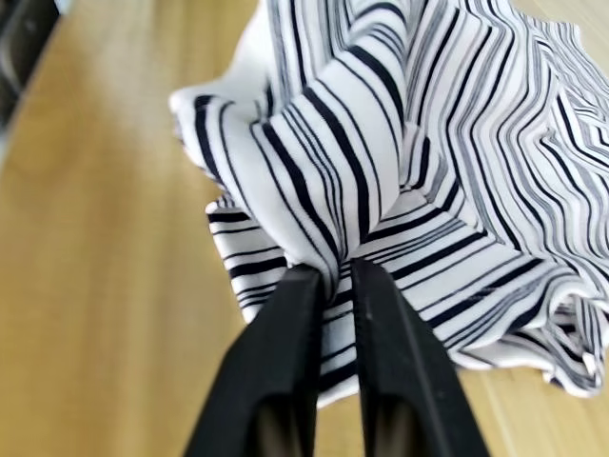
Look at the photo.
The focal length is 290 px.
- depth of the point at (497, 186): 18 centimeters
- the point at (580, 337) depth: 15 centimeters
- range to the point at (436, 199): 17 centimeters
- the point at (502, 378) camera distance: 14 centimeters
- the point at (480, 198)–the point at (497, 186) distance: 2 centimeters
- depth reading for the point at (480, 198): 17 centimeters
